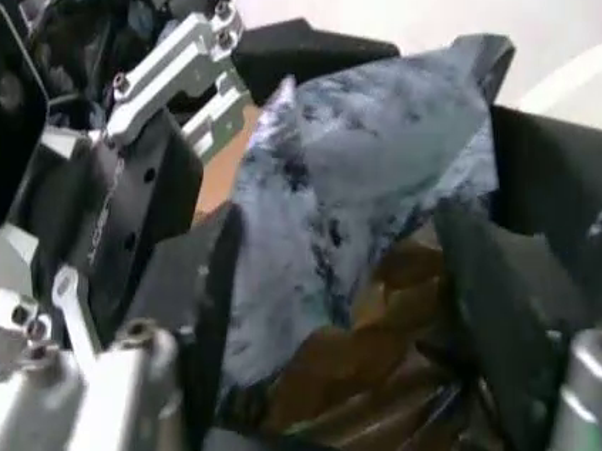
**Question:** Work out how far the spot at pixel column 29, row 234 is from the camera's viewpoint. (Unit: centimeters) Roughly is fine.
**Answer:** 16 centimeters

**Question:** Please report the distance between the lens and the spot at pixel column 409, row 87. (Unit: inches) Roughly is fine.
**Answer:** 6 inches

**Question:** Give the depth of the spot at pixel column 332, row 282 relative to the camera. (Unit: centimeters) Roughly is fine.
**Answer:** 15 centimeters

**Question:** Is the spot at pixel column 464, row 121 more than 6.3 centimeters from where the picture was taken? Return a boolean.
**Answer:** true

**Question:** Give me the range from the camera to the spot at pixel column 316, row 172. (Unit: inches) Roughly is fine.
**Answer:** 5 inches

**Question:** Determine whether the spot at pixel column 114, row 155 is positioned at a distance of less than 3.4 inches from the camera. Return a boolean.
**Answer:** false

